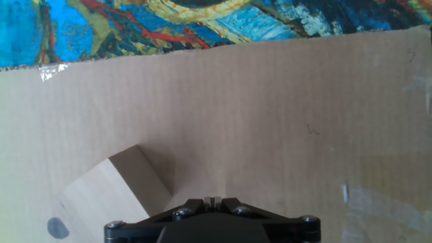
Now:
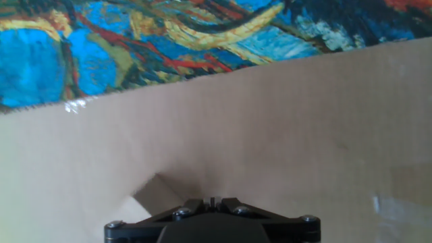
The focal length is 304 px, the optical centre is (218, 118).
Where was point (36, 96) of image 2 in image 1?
[11, 58]
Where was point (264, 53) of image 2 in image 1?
[243, 33]
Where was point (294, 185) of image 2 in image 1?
[263, 167]
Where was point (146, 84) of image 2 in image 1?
[122, 54]
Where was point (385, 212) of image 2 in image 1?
[352, 202]
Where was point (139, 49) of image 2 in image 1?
[118, 18]
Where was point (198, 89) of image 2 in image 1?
[174, 63]
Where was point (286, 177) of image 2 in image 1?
[255, 159]
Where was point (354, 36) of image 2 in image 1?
[332, 23]
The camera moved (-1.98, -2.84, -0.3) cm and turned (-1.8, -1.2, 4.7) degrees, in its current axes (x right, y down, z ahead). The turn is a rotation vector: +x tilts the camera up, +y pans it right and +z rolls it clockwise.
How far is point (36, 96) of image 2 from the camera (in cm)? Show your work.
Match in image 1: (11, 58)
Lens distortion: small
With the camera's turn undone = (11, 58) rotated by (1.8, 1.2, -4.7) degrees = (14, 66)
Parallax in y = 66 − 96 = -30 px
Pixels from centre = 66 − 118 = -52 px
Depth = (focal length × move down − pixels from centre × move ahead) ÷ parallax = (304 × (-2.84) − (-52) × (-0.3)) ÷ (-30) = (-863.36 − 15.6) ÷ (-30) = -878.96 ÷ (-30) = 29.3 cm
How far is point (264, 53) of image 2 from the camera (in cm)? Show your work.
Match in image 1: (243, 33)
Lens distortion: small
With the camera's turn undone = (243, 33) rotated by (1.8, 1.2, -4.7) degrees = (242, 20)
Parallax in y = 20 − 53 = -33 px
Pixels from centre = 20 − 118 = -98 px
Depth = (focal length × move down − pixels from centre × move ahead) ÷ parallax = (304 × (-2.84) − (-98) × (-0.3)) ÷ (-33) = (-863.36 − 29.4) ÷ (-33) = -892.76 ÷ (-33) = 27.1 cm
